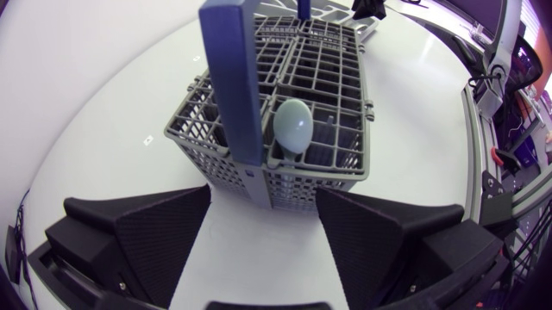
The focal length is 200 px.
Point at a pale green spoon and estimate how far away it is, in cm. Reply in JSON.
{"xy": [293, 125], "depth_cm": 10.4}
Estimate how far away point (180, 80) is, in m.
0.370
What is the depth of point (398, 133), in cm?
25.8
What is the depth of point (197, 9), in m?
0.588
